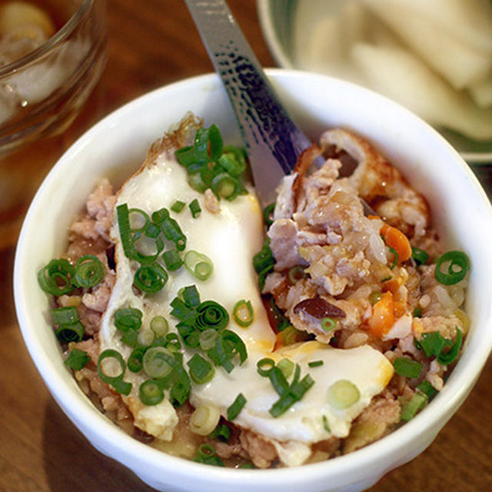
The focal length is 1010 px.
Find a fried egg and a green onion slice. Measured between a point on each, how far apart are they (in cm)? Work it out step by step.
Fried egg: pixel (259, 337), depth ~ 25.3 cm
Green onion slice: pixel (115, 377), depth ~ 23.9 cm
Gap across the image ~ 3.5 cm
Depth gap = 25.3 - 23.9 = 1.4 cm
Total distance = sqrt(gap across the image**2 + depth gap**2) = sqrt(3.5**2 + 1.4**2) = 3.8 cm
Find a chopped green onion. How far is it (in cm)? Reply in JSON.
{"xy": [292, 393], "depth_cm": 23.3}
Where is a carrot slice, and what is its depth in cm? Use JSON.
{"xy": [382, 315], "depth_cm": 24.6}
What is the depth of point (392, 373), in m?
0.240
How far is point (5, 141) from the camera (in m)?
0.299
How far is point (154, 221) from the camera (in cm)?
25.9
